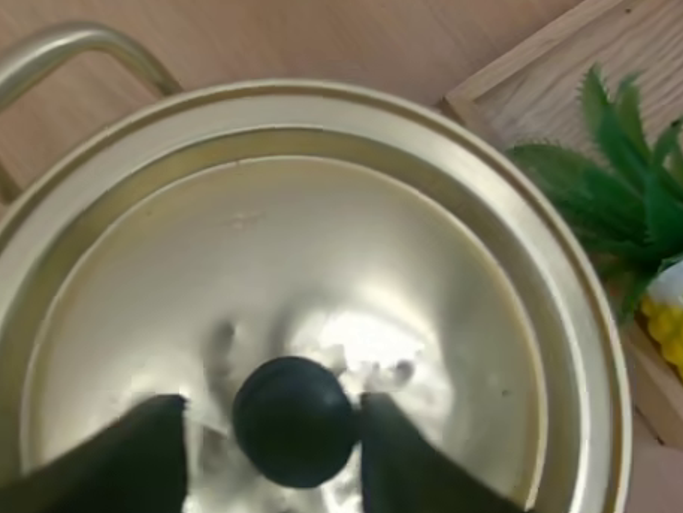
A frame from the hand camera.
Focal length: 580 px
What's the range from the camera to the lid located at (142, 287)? Approximately 145 millimetres.
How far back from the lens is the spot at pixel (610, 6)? About 225 millimetres from the camera.
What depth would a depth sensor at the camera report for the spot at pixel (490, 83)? 219 millimetres or so.
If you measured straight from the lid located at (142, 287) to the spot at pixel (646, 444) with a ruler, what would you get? Somewhere around 200 millimetres.
